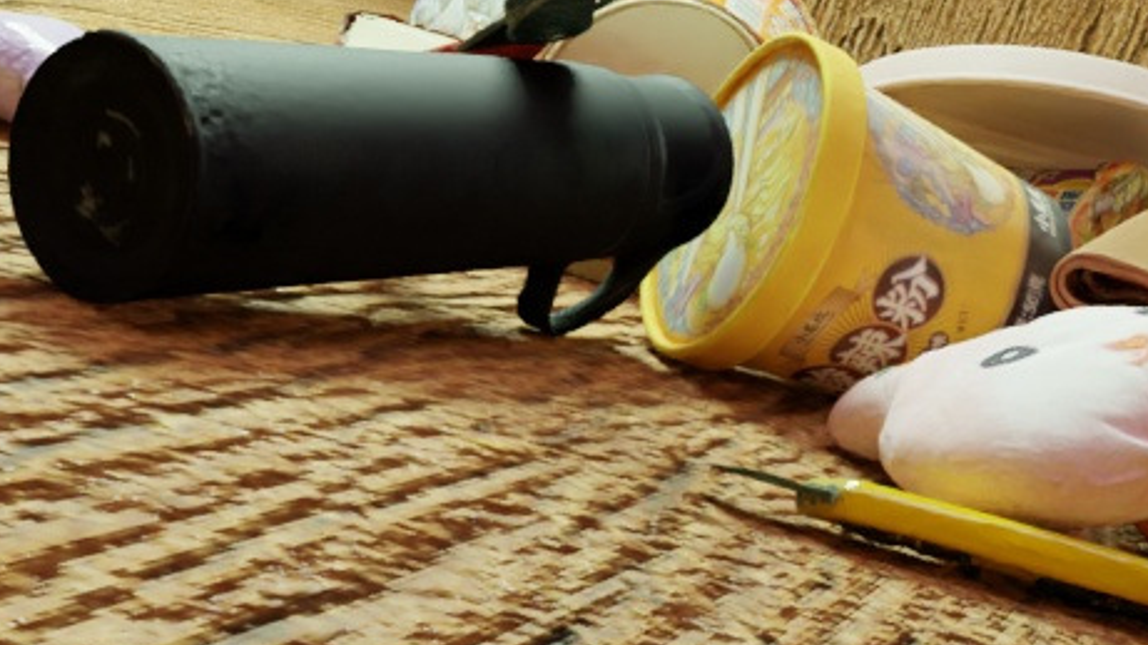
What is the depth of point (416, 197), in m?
0.633
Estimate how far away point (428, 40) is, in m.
0.879
